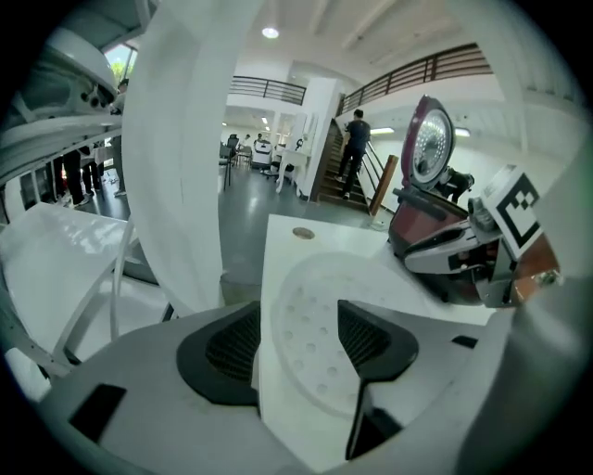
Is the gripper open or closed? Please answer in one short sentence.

The gripper is open, with a gap between its two black fingers.

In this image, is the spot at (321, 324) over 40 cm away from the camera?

no

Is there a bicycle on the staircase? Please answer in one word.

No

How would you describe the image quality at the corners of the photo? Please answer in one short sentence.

The corners are dark because of the round fisheye view.

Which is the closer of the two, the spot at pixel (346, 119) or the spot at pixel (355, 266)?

The spot at pixel (355, 266) is closer to the camera.

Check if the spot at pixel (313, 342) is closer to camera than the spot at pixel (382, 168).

yes

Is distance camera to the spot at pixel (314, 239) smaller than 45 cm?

yes

